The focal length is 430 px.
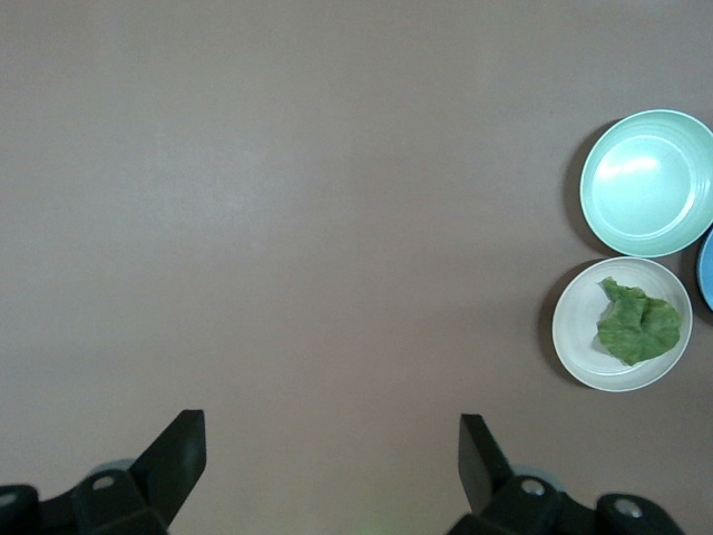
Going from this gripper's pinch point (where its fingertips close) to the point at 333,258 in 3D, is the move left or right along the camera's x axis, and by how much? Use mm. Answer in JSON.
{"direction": "left", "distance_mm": 28}

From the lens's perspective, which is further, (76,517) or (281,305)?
(281,305)

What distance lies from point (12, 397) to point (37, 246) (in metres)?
0.239

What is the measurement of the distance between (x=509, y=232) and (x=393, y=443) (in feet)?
1.185

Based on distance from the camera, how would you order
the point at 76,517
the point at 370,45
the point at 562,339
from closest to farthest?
the point at 76,517
the point at 370,45
the point at 562,339

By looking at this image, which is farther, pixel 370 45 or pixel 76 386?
pixel 76 386

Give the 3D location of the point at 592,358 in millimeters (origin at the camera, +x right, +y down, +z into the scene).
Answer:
(343, 127, 634)

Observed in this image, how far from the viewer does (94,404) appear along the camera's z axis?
65.9 centimetres

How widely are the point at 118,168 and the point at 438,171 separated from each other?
454mm

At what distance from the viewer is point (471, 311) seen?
63.4cm

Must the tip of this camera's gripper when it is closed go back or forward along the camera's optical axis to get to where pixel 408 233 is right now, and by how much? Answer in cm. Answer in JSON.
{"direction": "forward", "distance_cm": 45.5}

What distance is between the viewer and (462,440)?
0.477 ft

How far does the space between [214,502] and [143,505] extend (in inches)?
26.78

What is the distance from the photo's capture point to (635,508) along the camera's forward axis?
96mm

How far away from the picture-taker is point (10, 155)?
24.00 inches

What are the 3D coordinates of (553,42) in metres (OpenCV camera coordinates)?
(0.263, -0.312, 0.582)

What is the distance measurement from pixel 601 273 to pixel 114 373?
0.736 meters

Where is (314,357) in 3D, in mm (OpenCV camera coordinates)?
(-68, 127, 645)

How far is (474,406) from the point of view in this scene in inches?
25.71

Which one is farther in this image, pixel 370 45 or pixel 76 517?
pixel 370 45

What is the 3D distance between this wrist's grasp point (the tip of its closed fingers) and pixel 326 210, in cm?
47.8

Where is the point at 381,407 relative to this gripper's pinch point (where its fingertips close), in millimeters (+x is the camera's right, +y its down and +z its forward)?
(43, 143, 491)

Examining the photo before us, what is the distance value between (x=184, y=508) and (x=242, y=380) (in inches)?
9.36

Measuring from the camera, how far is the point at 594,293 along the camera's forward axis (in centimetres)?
62.2

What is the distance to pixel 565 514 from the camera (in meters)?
0.101

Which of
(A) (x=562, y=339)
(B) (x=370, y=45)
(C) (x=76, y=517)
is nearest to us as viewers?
(C) (x=76, y=517)

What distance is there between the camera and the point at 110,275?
63.1 cm
